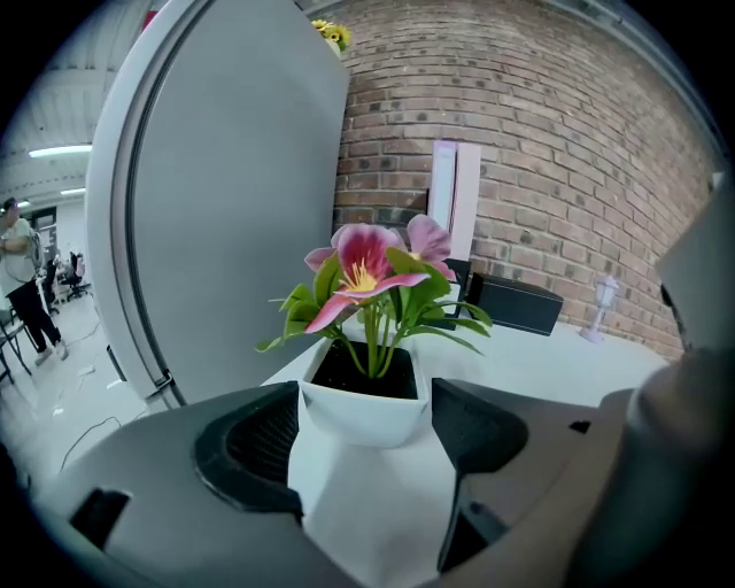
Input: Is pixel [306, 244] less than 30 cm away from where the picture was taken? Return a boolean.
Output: False
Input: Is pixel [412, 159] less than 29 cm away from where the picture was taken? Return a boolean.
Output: False
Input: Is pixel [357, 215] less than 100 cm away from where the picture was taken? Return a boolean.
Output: True
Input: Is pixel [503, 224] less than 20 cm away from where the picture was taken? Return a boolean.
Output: False
